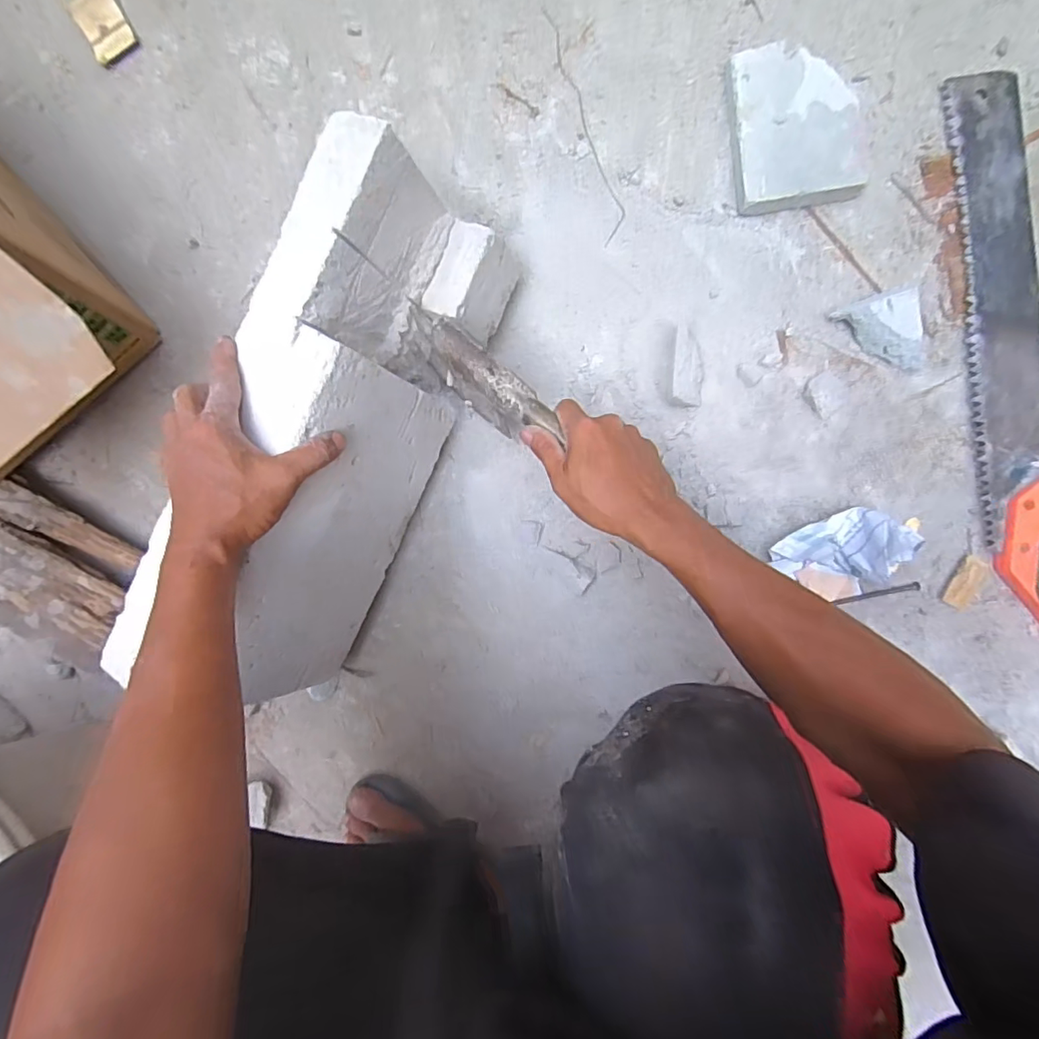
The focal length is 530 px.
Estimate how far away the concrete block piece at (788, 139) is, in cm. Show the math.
Edge pixels: (780, 42), (780, 211)
Real span ~ 17.2 cm
Span in the image = 211 - 42 = 169 px
Depth = focal length * real span / span in the image = 530 * 17.2 / 169 = 53.9 cm
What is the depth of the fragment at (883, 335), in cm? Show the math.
Edge pixels: (828, 318), (922, 318)
Real span ~ 9.3 cm
Span in the image = 922 - 828 = 94 px
Depth = focal length * real span / span in the image = 530 * 9.3 / 94 = 52.4 cm
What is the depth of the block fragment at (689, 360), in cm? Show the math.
Edge pixels: (687, 324), (684, 407)
Real span ~ 8.6 cm
Span in the image = sqrt((687 - 684)**2 + (407 - 324)**2) = 83 px
Depth = focal length * real span / span in the image = 530 * 8.6 / 83 = 54.9 cm
